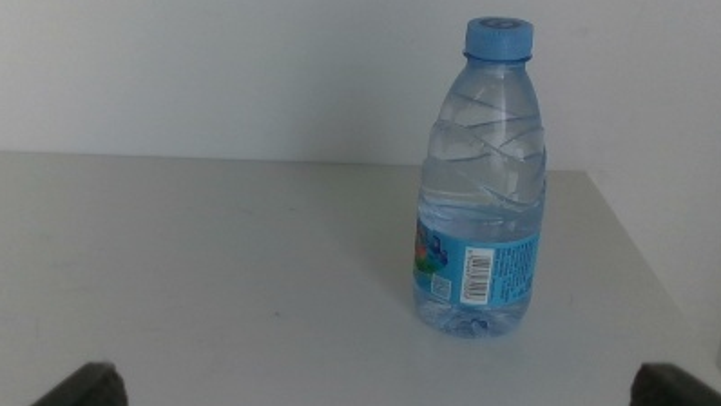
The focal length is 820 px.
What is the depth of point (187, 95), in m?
0.635
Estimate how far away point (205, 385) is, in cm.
40.6
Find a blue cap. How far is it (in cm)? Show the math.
Pixel: (497, 42)
Edge pixels: (465, 36), (530, 42)
Size in the image = √((530 − 465)² + (42 − 36)²) = 65 px
Real size ≈ 3.0 cm
Distance = focal length × real size / size in the image = 820 × 3.0 / 65 = 37.8 cm
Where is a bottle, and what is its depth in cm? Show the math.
Pixel: (480, 182)
Edge pixels: (470, 335), (496, 19)
Size in the image = √((496 − 470)² + (335 − 19)²) = 317 px
Real size ≈ 16.6 cm
Distance = focal length × real size / size in the image = 820 × 16.6 / 317 = 42.9 cm
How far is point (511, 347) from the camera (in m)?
0.449
